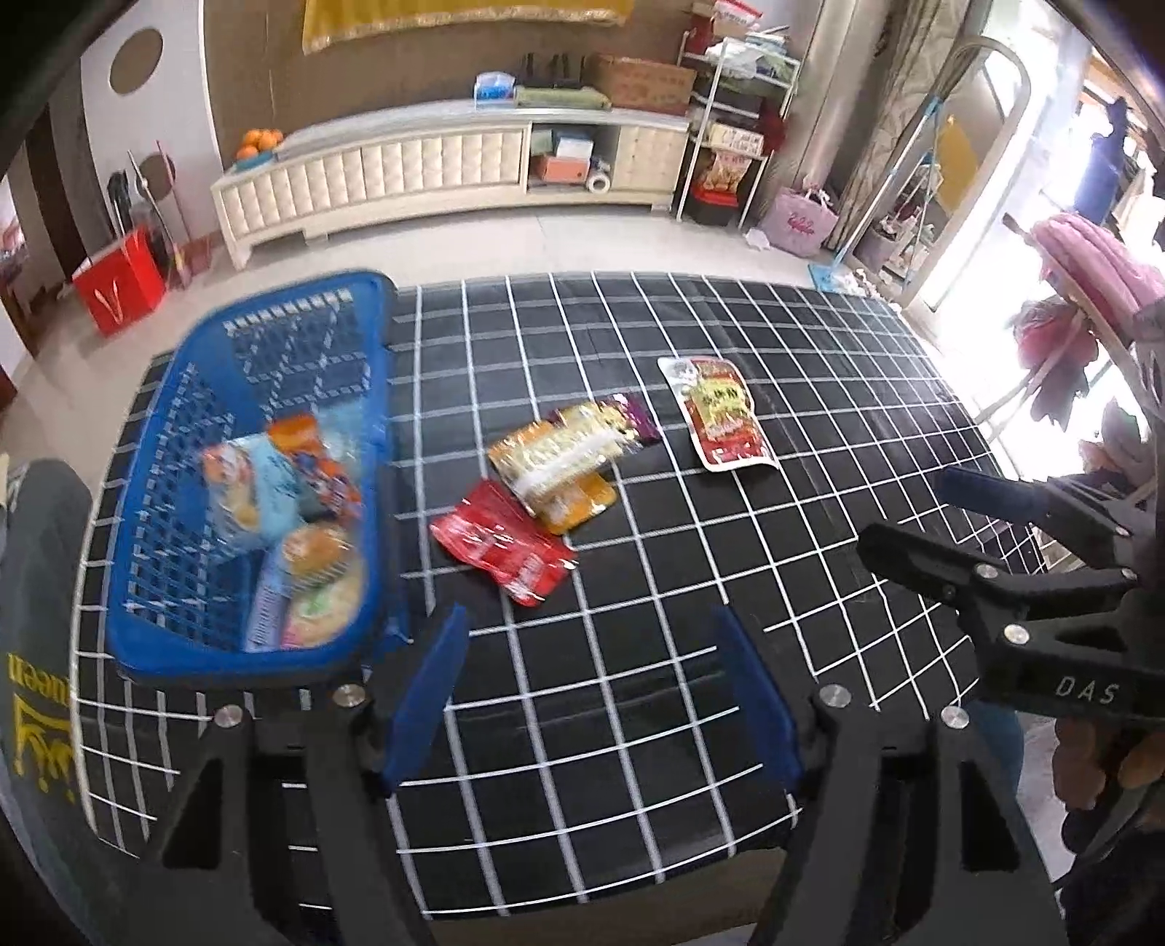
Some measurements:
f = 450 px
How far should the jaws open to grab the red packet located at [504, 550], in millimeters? 51
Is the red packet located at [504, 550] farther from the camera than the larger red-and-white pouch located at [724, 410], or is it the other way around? larger red-and-white pouch
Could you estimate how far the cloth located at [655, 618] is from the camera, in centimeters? 28.9
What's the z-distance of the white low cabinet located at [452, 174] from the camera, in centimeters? 116.2
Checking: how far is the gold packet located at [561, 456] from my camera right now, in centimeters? 31.9
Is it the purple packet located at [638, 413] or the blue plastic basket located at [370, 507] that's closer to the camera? blue plastic basket
